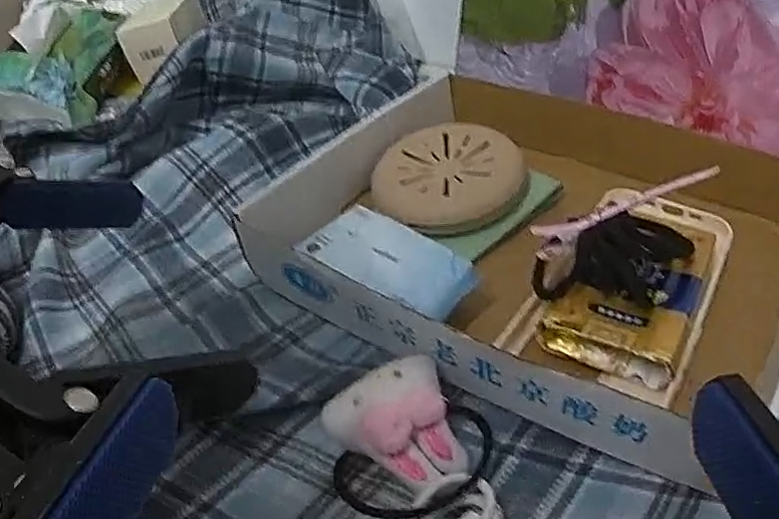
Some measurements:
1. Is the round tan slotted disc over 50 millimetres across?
Yep.
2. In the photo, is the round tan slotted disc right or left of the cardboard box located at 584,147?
left
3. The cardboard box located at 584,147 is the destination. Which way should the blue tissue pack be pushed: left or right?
right
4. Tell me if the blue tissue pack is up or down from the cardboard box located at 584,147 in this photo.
down
